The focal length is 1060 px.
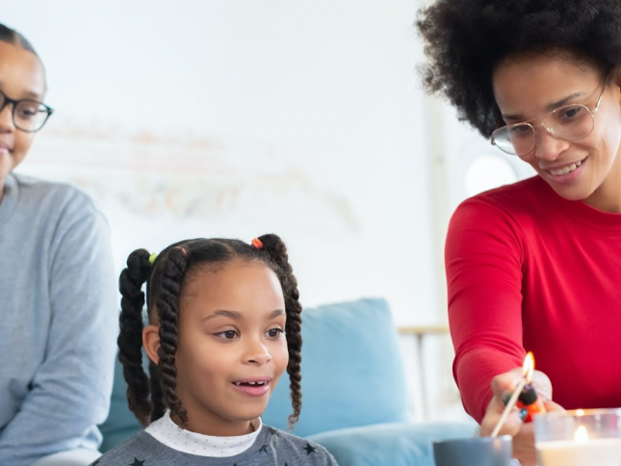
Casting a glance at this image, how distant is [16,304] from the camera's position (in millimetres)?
2029

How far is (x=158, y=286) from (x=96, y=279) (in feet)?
1.97

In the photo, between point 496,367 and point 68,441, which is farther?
point 68,441

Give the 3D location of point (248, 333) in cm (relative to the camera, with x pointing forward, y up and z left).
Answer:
(144, -14, 8)

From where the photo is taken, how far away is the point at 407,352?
13.4ft

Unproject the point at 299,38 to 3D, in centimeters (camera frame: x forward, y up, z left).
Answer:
(403, 73, 4)

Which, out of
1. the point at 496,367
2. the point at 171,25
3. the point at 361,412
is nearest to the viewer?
the point at 496,367

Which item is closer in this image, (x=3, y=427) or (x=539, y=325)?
(x=539, y=325)

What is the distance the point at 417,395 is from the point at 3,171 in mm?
2420

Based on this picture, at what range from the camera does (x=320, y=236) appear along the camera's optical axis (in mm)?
3931

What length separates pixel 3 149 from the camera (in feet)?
6.80

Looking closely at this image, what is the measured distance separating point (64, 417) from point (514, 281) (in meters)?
0.88

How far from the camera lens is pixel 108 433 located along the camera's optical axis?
2461mm

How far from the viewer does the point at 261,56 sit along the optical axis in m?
3.93

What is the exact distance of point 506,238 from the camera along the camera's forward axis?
64.7 inches

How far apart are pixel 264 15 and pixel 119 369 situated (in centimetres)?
187

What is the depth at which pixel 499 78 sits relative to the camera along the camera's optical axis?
65.7 inches

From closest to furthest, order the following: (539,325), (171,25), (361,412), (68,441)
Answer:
(539,325) < (68,441) < (361,412) < (171,25)

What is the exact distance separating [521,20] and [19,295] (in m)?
1.07

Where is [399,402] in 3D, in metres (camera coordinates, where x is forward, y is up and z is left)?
(2.91, -0.47, -0.24)

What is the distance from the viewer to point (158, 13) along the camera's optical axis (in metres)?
3.70

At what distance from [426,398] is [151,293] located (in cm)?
270

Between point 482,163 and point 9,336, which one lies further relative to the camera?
point 482,163
